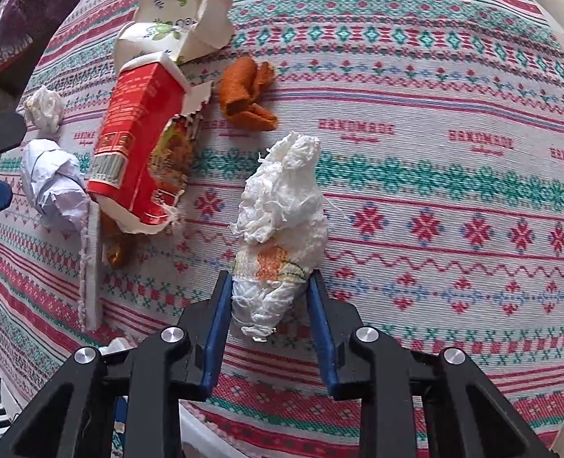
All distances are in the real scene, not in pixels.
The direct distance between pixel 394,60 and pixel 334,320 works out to 142 mm.
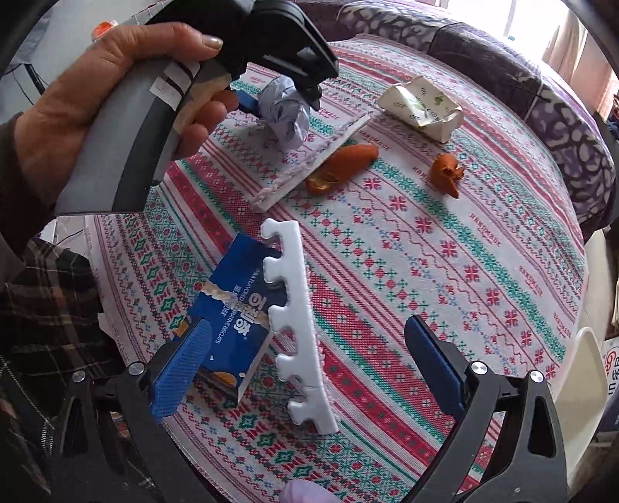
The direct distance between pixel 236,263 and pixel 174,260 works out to 68 mm.
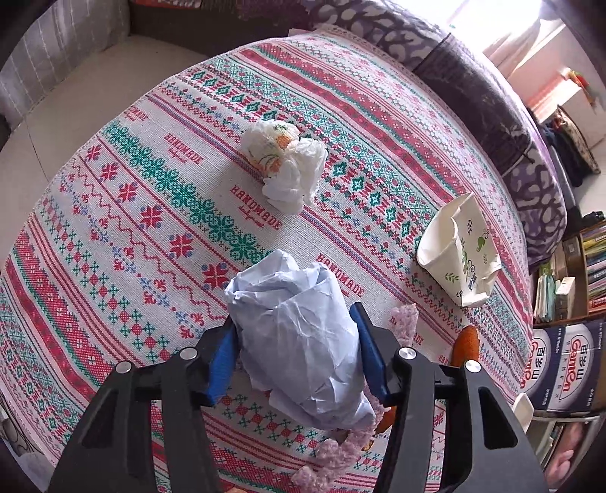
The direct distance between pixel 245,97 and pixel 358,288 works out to 175 mm.
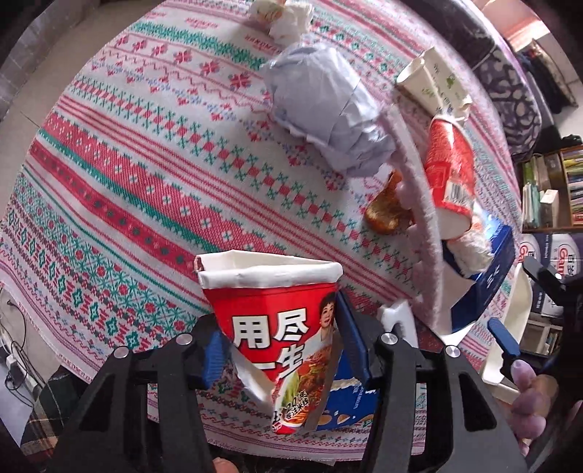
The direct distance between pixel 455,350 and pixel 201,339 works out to 102 mm.
